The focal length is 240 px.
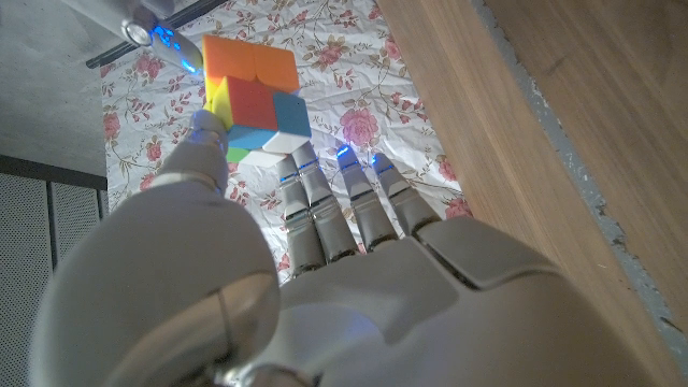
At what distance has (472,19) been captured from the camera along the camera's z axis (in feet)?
0.88

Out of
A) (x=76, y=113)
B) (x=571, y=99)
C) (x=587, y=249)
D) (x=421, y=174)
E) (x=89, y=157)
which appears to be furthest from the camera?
(x=89, y=157)

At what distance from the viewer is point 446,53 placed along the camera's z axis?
346 mm

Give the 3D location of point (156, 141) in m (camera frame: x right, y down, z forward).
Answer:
(-0.485, -0.141, 0.641)

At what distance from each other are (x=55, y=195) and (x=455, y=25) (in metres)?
1.74

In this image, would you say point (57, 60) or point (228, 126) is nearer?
point (228, 126)

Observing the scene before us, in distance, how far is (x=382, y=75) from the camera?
1.791ft

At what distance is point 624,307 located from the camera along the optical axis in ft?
0.68

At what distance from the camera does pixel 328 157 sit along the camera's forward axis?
54.1 centimetres

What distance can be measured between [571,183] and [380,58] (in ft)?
1.50

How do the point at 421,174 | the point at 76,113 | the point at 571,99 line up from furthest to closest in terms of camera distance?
1. the point at 76,113
2. the point at 421,174
3. the point at 571,99

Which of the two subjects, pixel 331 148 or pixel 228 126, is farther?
pixel 331 148

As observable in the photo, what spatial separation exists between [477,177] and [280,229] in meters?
0.38

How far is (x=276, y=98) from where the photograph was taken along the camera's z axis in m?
0.13

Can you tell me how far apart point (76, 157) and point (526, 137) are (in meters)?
1.70

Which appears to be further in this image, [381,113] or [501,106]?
[381,113]

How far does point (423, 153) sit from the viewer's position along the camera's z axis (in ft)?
1.63

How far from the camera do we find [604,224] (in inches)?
7.82

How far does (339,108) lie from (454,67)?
268mm

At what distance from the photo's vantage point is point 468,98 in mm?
333

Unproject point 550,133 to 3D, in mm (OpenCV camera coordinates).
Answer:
(193, -54, 219)

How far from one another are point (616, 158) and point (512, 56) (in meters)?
0.12

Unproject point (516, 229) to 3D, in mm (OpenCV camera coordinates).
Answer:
(243, 38, 328)
